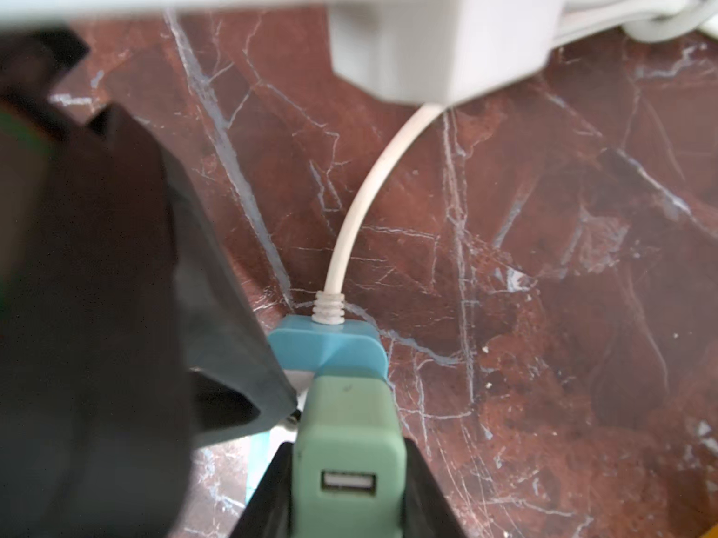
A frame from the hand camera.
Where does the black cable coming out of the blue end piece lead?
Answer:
The cable is off-white, not black; it runs up to the white boxy object
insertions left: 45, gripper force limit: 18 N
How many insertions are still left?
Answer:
45 insertions
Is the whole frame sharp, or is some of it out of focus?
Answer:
Nearby parts are blurry, the stone surface is sharper
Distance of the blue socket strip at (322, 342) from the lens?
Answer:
About 0.114 m.
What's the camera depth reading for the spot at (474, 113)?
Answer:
About 0.149 m.
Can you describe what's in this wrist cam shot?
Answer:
A pale green block sits between dark gripper fingers over a blue-ended item with an off-white cable, on a reddish-brown veined stone surface, with a white boxy object at the top and a large dark shape on the left.
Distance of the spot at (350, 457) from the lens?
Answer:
About 0.069 m.
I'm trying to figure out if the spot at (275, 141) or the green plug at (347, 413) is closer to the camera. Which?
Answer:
The green plug at (347, 413).
